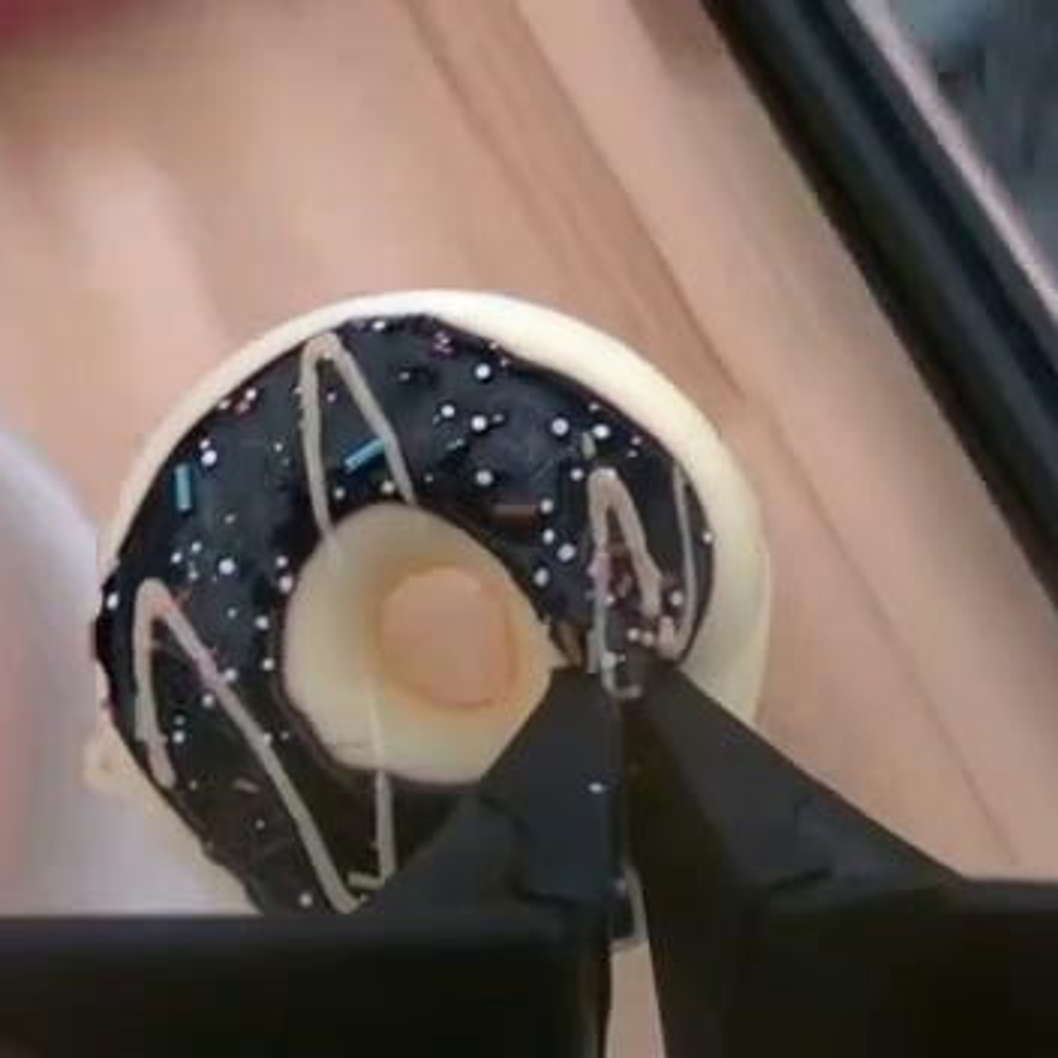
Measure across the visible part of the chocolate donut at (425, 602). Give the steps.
Physical size ≈ 7.8 cm
Edges: (126, 752), (657, 379)
Size in the image = √((657 - 126)² + (752 - 379)²) = 649 px
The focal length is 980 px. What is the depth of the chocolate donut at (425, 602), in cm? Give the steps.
Distance from the camera = focal length · physical size / size in the image = 980 · 7.8 / 649 = 11.8 cm
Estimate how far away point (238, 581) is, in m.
0.116
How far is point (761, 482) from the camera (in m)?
0.194
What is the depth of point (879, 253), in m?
0.205
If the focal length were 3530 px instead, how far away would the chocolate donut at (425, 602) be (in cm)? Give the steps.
Distance from the camera = focal length · physical size / size in the image = 3530 · 7.8 / 649 = 42.4 cm
